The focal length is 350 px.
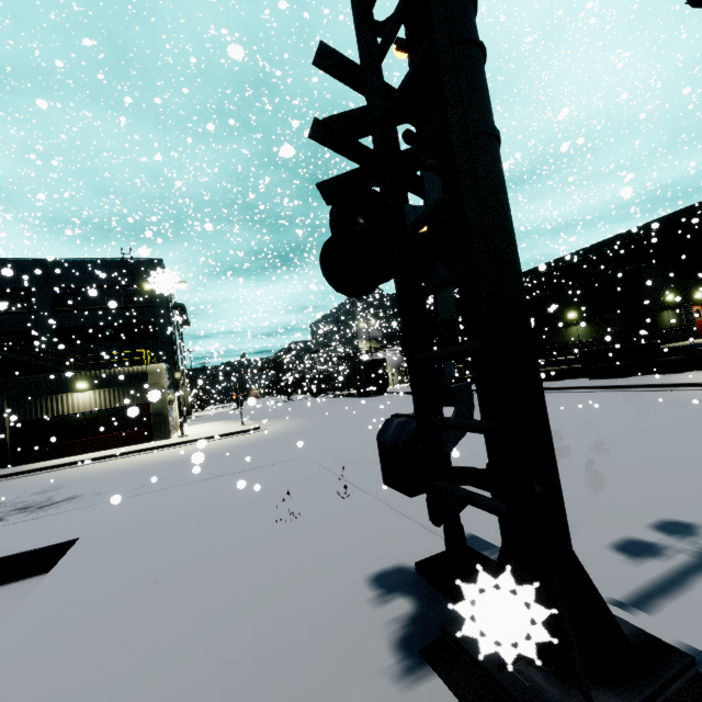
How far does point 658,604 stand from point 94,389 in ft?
85.3

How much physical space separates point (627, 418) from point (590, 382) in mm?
10248

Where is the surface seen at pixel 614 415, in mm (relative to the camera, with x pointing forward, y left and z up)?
(11633, -8743, -2127)

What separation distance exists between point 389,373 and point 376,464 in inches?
1859

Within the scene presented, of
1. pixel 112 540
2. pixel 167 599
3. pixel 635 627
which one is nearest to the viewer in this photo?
pixel 635 627

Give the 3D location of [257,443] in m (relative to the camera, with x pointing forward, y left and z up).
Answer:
(16.73, 4.47, -4.42)

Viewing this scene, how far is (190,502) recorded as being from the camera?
7727 millimetres

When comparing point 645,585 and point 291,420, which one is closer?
point 645,585

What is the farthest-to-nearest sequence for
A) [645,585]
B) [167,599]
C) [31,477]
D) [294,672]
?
[31,477]
[167,599]
[645,585]
[294,672]

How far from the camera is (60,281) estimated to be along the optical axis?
28.2 meters

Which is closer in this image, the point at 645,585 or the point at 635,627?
the point at 635,627

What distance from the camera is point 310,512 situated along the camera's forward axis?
20.0 ft

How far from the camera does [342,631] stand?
311 centimetres

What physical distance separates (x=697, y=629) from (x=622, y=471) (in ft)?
14.3

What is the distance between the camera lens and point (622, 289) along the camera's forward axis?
72.4 ft

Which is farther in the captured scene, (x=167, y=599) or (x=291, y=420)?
(x=291, y=420)

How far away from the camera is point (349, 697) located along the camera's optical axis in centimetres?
247

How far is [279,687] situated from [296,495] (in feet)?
15.1

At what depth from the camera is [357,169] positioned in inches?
155

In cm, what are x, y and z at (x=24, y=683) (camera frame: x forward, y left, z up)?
(304, 283, -288)

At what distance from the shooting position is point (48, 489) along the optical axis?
42.3 ft

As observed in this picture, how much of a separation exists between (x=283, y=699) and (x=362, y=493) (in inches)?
167

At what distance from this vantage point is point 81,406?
21.1m
